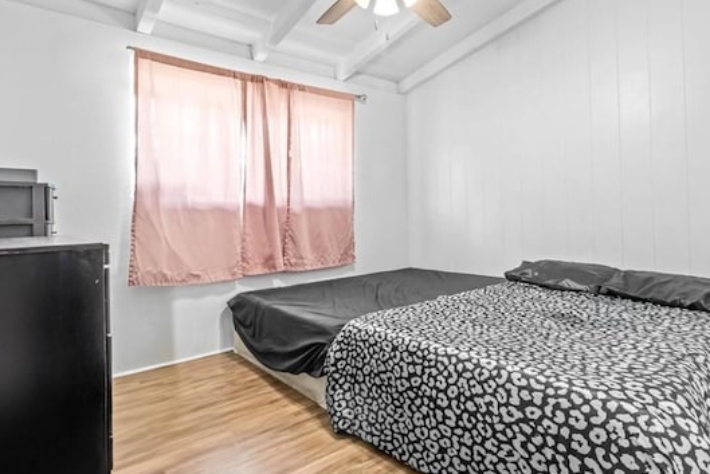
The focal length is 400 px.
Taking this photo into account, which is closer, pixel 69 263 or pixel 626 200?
pixel 69 263

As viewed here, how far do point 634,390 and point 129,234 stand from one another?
3.09 m

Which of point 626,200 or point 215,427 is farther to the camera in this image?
point 626,200

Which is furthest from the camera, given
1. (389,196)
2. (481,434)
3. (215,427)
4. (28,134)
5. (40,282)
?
(389,196)

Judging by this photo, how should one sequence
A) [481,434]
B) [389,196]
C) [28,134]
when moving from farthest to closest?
[389,196]
[28,134]
[481,434]

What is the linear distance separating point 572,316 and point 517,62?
8.08ft

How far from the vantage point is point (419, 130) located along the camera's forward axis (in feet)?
14.8

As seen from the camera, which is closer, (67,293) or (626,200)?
(67,293)

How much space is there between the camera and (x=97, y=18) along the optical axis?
2.89m

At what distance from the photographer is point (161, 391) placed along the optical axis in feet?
8.63

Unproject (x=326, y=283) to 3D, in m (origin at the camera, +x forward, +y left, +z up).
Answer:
(3.53, 0.24, -0.41)

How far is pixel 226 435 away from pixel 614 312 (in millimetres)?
2148

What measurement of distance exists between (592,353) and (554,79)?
8.52 feet

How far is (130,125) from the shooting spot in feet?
9.72

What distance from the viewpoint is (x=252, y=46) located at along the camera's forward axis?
11.5 feet

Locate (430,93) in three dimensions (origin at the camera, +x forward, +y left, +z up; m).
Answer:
(4.34, -0.83, 1.56)

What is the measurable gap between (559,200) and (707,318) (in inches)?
60.8

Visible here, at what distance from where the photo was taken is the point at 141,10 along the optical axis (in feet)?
9.21

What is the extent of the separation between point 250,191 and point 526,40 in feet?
8.94

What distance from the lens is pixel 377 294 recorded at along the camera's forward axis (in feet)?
10.1

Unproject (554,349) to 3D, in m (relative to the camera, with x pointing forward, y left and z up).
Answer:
(1.57, -0.81, -0.45)

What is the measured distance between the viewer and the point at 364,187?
14.1 feet

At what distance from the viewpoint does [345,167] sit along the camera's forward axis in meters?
4.04
